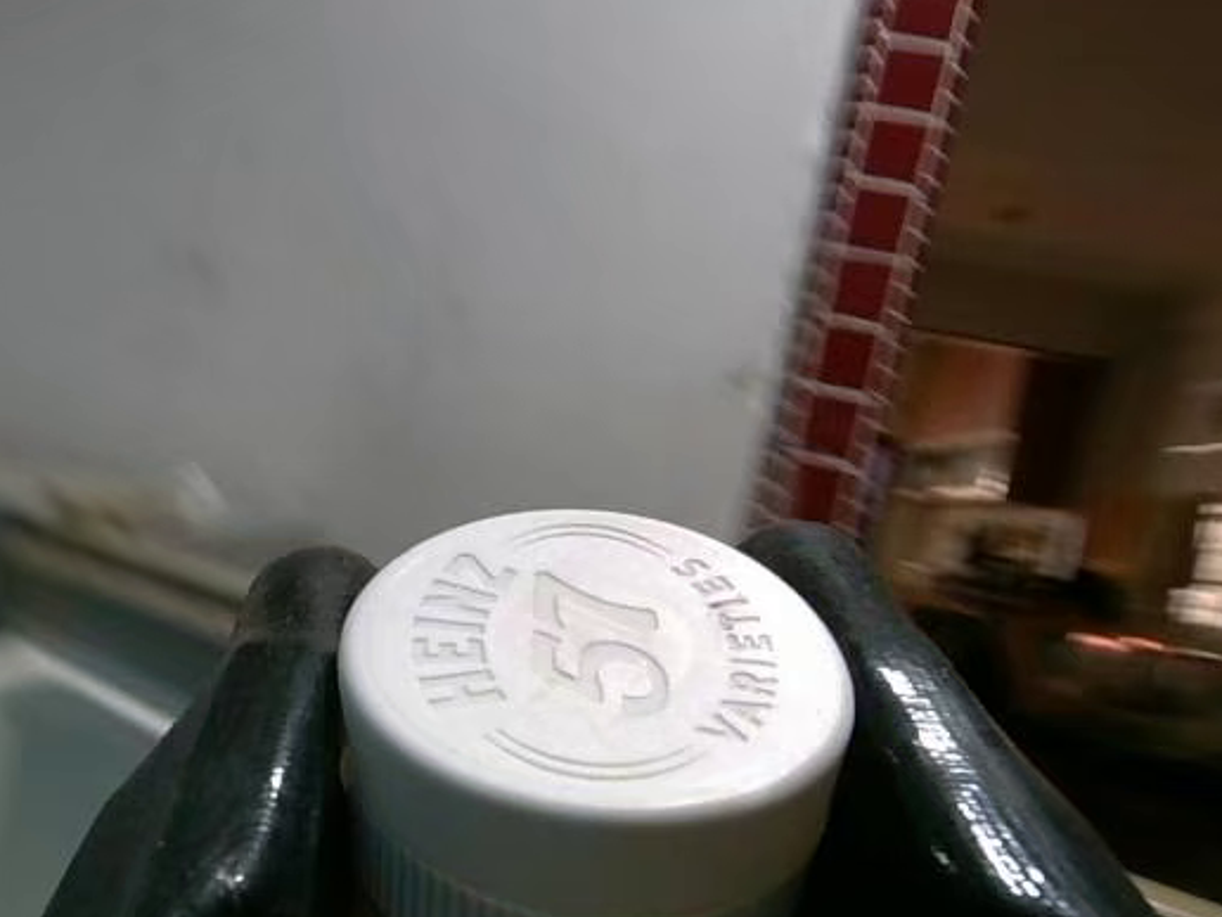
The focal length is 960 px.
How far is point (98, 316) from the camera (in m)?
0.866
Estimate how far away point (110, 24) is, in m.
0.852
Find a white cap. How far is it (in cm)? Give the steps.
Position in the image: (600, 709)
Edges: (351, 760), (837, 760)
Apparent size = 837 - 351 = 486 px
Actual size ≈ 3.2 cm
Distance from the camera = focal length × actual size / apparent size = 960 × 3.2 / 486 = 6.3 cm
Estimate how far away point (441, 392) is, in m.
0.835
